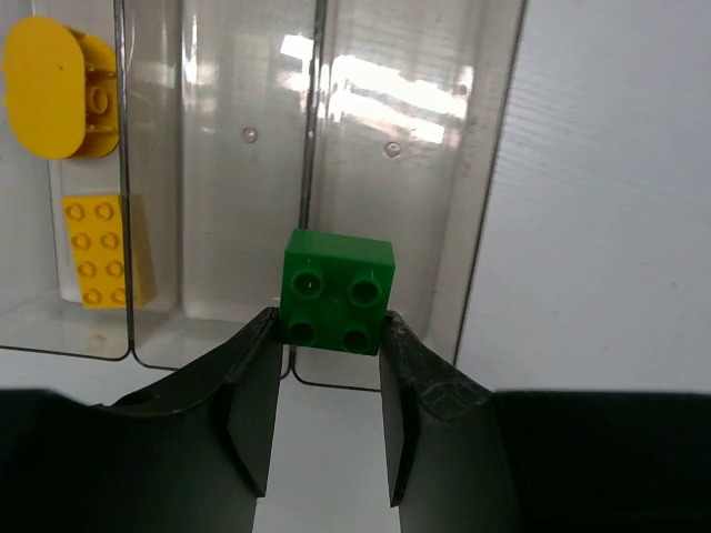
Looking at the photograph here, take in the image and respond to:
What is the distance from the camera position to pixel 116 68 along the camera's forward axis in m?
0.22

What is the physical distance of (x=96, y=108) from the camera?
0.719 feet

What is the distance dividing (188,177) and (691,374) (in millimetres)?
332

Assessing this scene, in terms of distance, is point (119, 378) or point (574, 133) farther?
point (119, 378)

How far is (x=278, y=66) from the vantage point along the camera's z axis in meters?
0.23

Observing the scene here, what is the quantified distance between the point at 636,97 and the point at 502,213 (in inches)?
3.56

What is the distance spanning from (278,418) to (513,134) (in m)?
0.23

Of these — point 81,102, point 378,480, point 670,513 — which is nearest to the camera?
point 670,513

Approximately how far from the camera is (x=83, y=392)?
0.947 feet

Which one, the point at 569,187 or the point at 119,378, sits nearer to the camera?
the point at 569,187

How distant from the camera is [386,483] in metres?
0.30

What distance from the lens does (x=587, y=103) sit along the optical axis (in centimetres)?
23.1

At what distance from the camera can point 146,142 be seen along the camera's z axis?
0.24 metres

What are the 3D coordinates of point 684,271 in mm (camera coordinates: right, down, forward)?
(200, 0, 255)

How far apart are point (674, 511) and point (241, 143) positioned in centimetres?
24.3

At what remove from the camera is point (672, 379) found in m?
0.28

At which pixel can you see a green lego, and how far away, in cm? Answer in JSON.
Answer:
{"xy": [338, 291], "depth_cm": 13.8}

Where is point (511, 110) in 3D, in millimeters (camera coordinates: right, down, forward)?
(89, -87, 234)
